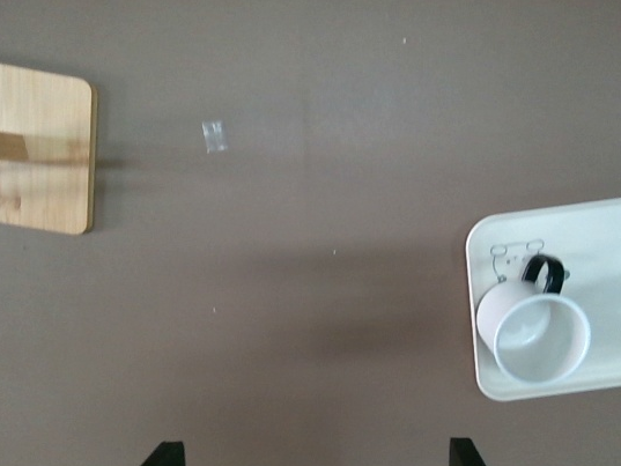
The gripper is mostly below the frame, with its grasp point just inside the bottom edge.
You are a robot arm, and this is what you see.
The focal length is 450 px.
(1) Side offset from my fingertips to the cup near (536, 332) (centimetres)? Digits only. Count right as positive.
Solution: 22.6
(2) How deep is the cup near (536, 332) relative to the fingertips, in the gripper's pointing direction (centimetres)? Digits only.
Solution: 34.9
